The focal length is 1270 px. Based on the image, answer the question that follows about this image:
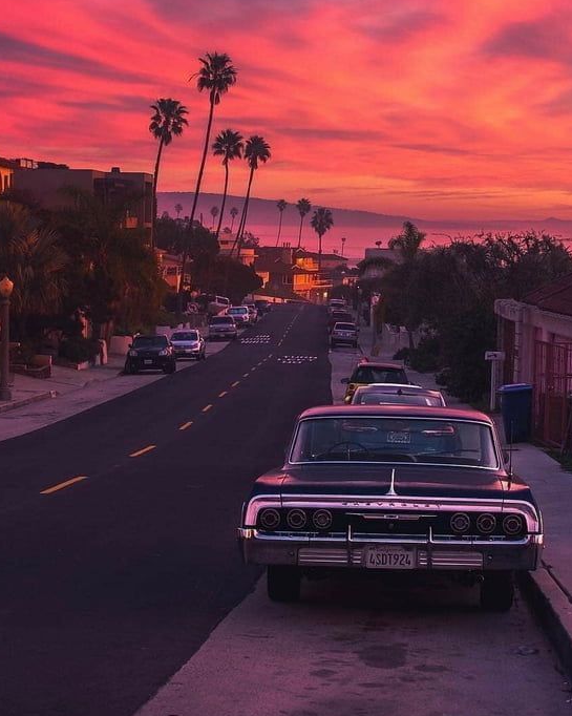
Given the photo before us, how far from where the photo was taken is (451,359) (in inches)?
1723

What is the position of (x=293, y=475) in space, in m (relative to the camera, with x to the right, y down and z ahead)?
(0.06, 0.92, 9.95)

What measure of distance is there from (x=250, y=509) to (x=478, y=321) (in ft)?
111

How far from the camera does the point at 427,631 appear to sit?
30.5 ft

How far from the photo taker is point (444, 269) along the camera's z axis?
191 feet

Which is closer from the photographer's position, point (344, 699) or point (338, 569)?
point (344, 699)

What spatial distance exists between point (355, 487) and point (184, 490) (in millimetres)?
9327

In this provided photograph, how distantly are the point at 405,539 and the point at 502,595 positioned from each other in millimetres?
1195

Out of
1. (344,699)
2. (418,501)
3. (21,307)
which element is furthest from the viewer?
(21,307)

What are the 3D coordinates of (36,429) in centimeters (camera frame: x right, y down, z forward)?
(-615, 177, 3133)

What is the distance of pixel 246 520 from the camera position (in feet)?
30.6

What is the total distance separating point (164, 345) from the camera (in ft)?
180

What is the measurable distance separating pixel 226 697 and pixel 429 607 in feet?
10.4

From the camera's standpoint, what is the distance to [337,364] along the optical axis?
64.3 m

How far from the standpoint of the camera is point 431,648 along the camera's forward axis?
876 cm

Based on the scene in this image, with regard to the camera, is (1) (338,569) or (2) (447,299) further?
(2) (447,299)

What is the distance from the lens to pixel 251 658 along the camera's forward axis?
8.35 m

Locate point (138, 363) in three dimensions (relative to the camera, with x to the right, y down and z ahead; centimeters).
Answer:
(-632, 25, 5431)

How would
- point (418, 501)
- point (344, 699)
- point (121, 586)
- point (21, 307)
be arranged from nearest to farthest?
point (344, 699)
point (418, 501)
point (121, 586)
point (21, 307)

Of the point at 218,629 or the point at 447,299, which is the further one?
the point at 447,299

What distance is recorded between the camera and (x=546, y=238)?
52328 millimetres

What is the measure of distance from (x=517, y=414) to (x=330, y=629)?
19.8 metres

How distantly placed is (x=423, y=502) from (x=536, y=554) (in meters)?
0.90
